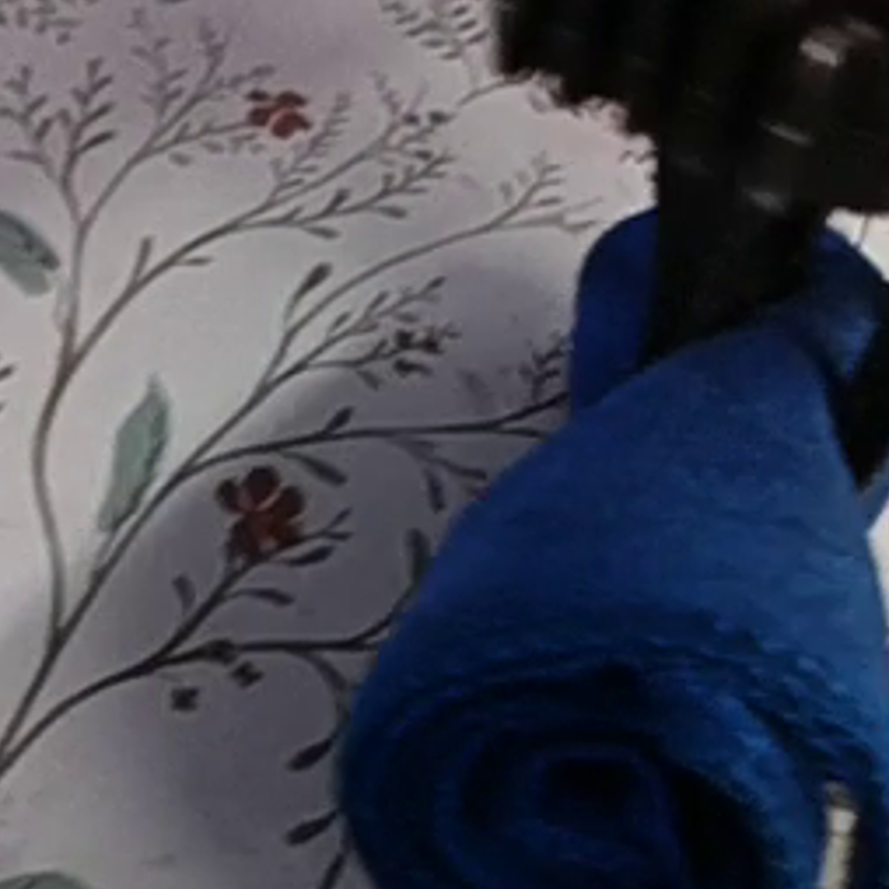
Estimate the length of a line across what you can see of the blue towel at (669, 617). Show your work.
Actual size ~ 4.8 cm
Edge pixels: (404, 617), (883, 617)
Size in pixels = 883 - 404 = 479 px
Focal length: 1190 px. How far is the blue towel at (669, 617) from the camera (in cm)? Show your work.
Depth = focal length * actual size / size in pixels = 1190 * 4.8 / 479 = 11.9 cm
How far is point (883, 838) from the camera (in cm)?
11.4
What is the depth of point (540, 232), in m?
0.243
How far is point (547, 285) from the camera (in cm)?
23.7
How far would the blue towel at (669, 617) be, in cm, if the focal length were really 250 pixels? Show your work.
Depth = focal length * actual size / size in pixels = 250 * 4.8 / 479 = 2.5 cm
